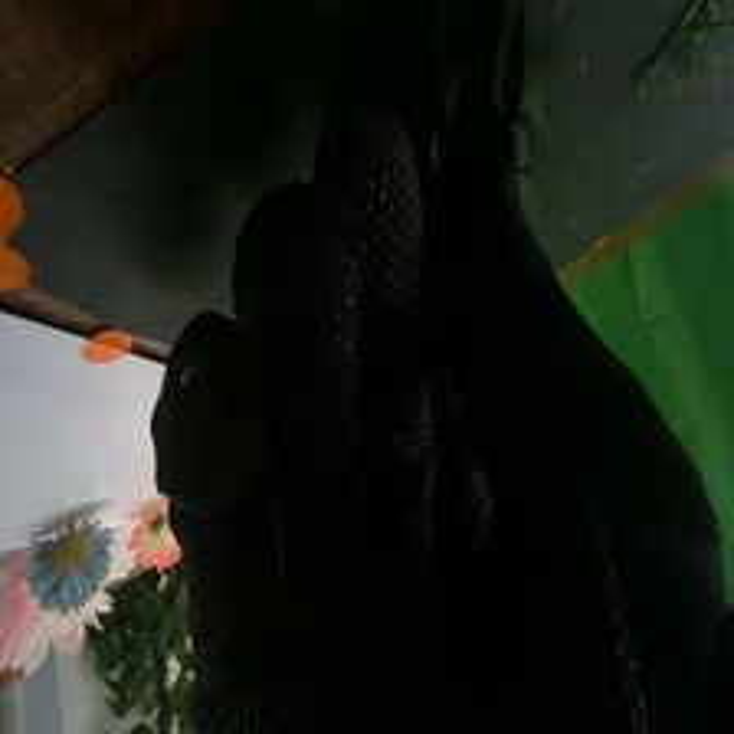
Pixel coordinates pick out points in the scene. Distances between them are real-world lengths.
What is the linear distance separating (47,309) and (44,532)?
0.534ft

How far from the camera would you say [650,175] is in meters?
0.260

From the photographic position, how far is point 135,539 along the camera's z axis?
28.2 cm

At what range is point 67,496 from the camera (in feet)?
0.618

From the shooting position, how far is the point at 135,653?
241.3cm

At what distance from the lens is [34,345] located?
4.00 inches

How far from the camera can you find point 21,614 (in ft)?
0.686

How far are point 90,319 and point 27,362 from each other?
18 mm

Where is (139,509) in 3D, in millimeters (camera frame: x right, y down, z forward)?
(-162, 57, 257)

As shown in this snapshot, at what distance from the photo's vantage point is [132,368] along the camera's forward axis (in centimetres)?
13.3

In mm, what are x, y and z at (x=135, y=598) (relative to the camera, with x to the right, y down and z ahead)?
(-1566, 876, 2449)

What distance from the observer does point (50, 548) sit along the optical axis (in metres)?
0.220

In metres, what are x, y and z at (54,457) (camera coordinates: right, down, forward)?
(-0.132, 0.022, 0.153)

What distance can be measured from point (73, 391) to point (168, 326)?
0.035 meters

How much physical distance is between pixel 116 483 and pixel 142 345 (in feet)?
0.357

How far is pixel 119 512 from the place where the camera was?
0.246m

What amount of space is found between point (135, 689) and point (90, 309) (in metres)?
2.955

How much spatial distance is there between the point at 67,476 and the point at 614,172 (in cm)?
31.1
